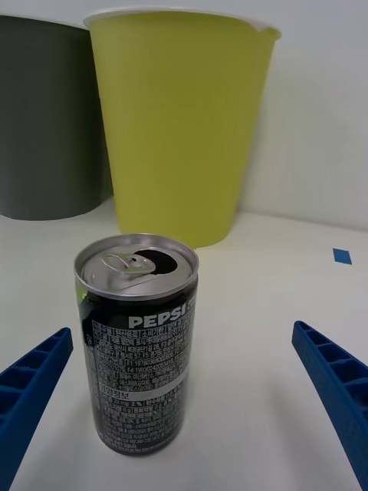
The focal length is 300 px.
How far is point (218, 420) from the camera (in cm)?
17.1
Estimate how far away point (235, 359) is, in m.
0.213
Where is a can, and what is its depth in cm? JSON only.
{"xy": [142, 337], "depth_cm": 11.3}
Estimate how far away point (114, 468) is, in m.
0.146
